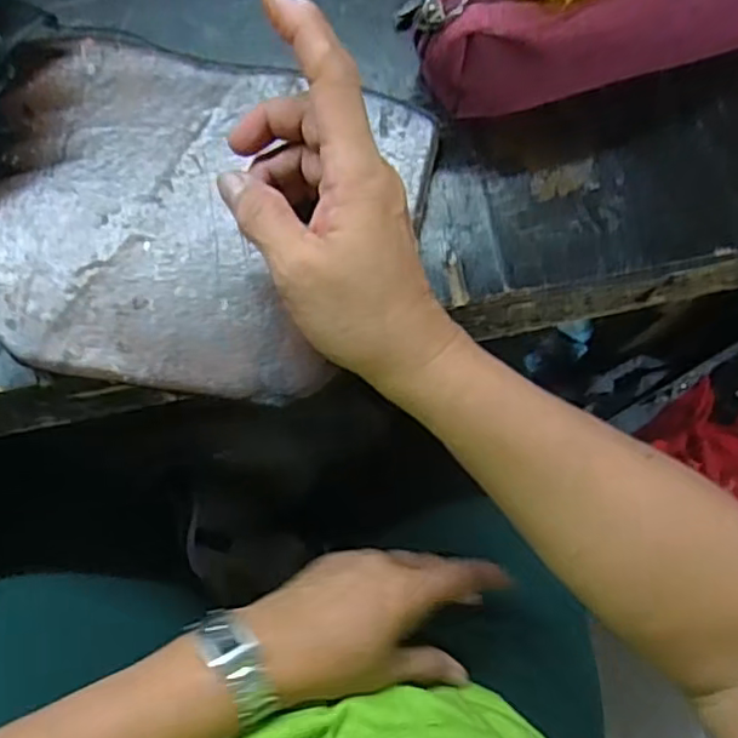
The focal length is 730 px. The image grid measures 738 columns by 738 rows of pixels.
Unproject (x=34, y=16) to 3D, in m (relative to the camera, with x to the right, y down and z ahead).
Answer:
(-0.167, -0.171, 0.385)

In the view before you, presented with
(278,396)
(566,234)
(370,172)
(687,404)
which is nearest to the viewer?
(370,172)

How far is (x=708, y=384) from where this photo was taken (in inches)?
37.96

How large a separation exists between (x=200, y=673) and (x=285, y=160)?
0.242 metres

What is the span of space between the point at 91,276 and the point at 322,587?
19.6cm

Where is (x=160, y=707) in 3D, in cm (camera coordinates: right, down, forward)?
(-9.5, 15.3, 30.5)

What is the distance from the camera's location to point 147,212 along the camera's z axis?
1.237 ft

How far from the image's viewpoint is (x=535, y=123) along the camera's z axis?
419mm

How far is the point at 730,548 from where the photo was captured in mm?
299

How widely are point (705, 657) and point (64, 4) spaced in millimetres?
465

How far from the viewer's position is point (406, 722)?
34.9 centimetres

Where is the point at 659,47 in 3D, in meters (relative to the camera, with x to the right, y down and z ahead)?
(0.139, -0.151, 0.388)

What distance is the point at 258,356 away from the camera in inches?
14.22

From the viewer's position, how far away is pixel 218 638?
332 millimetres

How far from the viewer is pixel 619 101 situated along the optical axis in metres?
0.421

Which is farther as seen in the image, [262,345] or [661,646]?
[262,345]

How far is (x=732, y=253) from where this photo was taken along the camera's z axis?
40.2 centimetres

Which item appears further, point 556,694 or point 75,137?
point 556,694

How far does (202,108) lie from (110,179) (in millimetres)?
59

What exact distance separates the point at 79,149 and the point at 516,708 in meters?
0.394

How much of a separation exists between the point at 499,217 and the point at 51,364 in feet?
0.789

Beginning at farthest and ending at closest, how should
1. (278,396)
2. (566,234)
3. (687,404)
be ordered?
(687,404) > (566,234) > (278,396)

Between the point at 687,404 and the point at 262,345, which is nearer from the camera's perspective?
the point at 262,345
